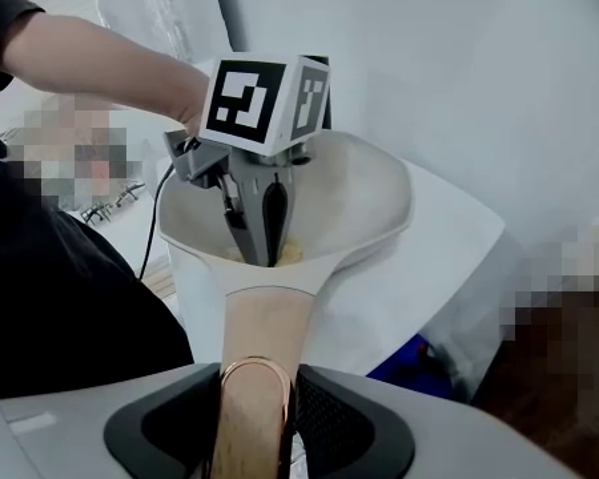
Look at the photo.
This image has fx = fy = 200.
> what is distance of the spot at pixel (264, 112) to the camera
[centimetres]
11cm or so.
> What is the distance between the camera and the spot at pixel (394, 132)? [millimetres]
It's roughly 363mm from the lens.
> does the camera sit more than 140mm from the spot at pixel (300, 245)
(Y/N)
Y
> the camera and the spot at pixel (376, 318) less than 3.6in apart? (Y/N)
N
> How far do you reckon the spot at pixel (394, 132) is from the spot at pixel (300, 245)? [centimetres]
Roughly 31cm in a straight line.
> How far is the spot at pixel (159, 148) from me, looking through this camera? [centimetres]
Somewhere near 53cm.
